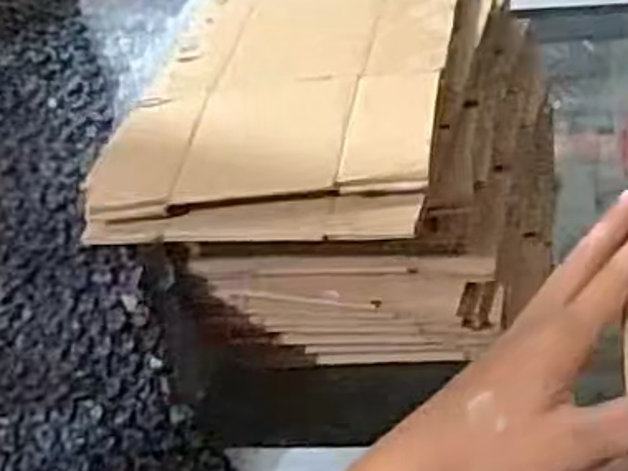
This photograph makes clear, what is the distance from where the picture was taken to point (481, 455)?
34.8cm

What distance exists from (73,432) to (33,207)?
0.151 meters

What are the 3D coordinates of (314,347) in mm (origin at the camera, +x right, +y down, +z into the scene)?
(3, 56, 509)

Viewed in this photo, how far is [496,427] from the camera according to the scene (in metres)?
0.351

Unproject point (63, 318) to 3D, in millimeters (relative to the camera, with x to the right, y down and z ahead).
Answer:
(-116, 38, 506)

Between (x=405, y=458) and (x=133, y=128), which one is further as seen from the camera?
(x=133, y=128)

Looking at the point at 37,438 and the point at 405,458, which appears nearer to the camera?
the point at 405,458

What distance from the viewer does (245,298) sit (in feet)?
1.655

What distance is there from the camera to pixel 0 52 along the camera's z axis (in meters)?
0.651

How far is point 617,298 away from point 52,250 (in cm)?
30.4

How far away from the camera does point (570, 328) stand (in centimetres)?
37.5

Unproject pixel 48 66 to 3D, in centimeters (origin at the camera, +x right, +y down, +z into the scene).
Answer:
(-15.4, -10.3, 62.5)

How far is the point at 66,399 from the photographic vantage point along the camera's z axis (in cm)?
47.7

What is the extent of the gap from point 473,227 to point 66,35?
1.016ft

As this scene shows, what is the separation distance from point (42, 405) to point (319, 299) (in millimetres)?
131

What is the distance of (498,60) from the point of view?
0.546 meters

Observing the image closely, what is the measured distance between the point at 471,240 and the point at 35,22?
342 millimetres

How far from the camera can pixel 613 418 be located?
0.339 m

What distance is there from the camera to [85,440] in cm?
46.4

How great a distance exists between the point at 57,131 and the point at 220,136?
0.495 ft
